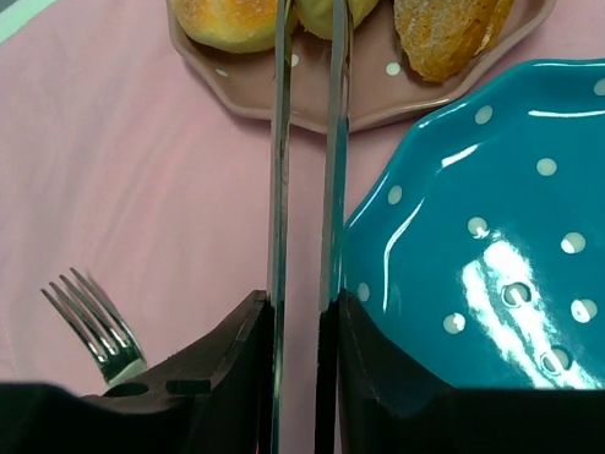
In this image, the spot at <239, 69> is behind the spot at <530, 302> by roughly 6.0 centimeters.
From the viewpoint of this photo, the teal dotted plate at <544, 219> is 18.6 centimeters away.
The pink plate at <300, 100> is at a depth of 22.7 centimeters.
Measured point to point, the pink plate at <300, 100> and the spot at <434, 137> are 6.7 centimeters apart.
